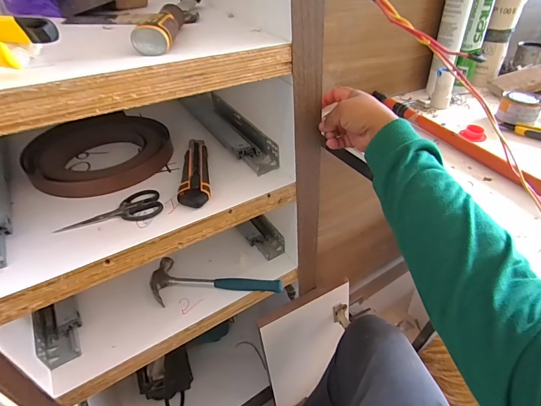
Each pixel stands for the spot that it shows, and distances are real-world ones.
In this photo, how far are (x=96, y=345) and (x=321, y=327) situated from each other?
47.8 centimetres

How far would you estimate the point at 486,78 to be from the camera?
689mm

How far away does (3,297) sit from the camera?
43.1 centimetres

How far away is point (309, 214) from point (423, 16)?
0.438 m

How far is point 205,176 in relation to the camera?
572 millimetres

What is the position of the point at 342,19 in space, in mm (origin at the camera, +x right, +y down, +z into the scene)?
(121, -300, 539)

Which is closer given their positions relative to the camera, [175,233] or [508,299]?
[508,299]

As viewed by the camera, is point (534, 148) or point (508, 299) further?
point (534, 148)

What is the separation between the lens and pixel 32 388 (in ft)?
1.709

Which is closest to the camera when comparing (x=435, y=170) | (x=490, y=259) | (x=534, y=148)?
(x=490, y=259)

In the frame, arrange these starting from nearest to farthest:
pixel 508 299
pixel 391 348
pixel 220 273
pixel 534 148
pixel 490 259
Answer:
pixel 508 299 → pixel 490 259 → pixel 534 148 → pixel 391 348 → pixel 220 273

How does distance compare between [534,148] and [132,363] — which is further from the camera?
[132,363]

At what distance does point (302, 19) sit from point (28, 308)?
1.551 ft

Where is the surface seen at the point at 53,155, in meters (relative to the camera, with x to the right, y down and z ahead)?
(-0.345, -0.079, 0.620)

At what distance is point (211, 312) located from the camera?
64.9 centimetres

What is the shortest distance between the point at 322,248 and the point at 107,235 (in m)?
0.559

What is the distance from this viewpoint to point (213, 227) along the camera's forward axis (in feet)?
1.730

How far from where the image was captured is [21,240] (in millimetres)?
492

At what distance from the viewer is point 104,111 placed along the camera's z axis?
14.68 inches

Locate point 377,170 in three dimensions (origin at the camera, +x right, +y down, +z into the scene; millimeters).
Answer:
(138, -41, 412)

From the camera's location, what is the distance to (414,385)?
519 mm

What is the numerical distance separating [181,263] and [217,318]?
0.452ft

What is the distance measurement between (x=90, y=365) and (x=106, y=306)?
10.1 centimetres
